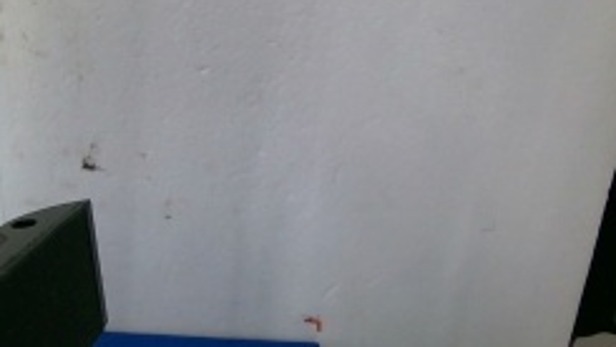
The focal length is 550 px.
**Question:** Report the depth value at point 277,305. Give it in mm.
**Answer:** About 279 mm

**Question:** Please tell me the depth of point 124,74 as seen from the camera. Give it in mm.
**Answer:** About 245 mm

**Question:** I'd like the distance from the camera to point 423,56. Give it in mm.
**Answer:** About 255 mm

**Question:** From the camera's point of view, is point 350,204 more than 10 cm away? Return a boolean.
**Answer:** True

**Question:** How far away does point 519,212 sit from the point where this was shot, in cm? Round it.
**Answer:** About 28 cm

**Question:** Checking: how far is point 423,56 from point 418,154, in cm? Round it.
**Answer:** About 5 cm

